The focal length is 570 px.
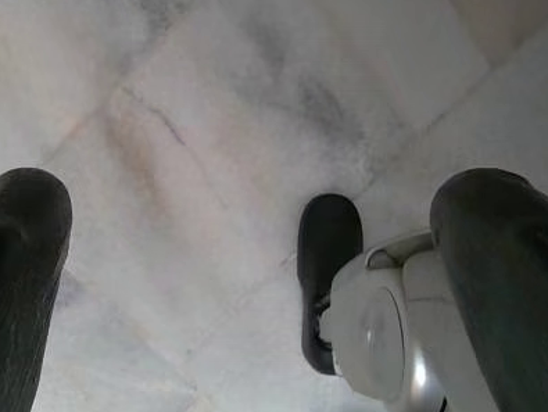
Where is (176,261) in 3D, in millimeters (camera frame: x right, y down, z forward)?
(-108, 61, 618)

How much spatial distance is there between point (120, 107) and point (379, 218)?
0.309 m

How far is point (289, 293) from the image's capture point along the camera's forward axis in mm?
625

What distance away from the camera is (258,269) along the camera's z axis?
623mm

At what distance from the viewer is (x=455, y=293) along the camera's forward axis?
0.103 m

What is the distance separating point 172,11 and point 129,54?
6.7cm

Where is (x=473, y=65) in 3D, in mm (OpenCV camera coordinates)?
(215, -152, 626)

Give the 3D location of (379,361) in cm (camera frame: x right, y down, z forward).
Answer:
(5.5, 8.3, 31.4)

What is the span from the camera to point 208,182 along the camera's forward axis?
24.25 inches

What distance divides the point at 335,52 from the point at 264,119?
0.351ft

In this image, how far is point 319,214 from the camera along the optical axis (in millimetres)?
599

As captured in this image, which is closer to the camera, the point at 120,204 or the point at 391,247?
the point at 391,247

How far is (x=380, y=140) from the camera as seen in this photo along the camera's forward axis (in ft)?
2.046

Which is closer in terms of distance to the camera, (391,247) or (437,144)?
(391,247)

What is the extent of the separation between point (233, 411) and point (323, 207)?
9.62 inches

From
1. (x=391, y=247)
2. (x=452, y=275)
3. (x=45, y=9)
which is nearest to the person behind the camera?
(x=452, y=275)

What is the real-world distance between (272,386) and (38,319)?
57.9cm

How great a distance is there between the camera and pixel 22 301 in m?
0.072

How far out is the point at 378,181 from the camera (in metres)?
0.626

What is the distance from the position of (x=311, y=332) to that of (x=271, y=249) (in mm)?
97

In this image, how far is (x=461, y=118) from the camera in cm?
62.7

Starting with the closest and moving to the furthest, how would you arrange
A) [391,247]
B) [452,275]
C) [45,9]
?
[452,275] < [391,247] < [45,9]

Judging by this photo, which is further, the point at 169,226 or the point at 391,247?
the point at 169,226
